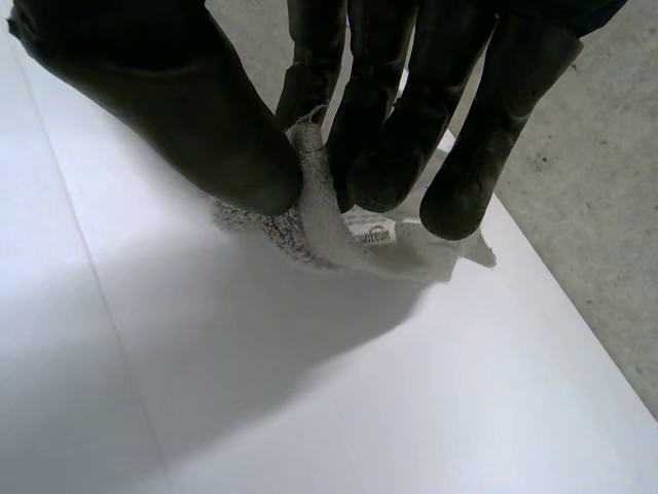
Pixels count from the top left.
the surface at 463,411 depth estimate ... 32.0 cm
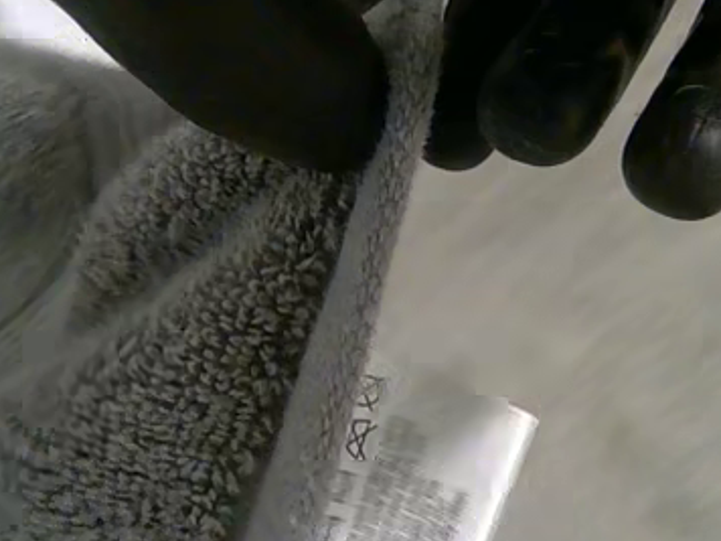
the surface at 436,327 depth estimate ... 68.1 cm
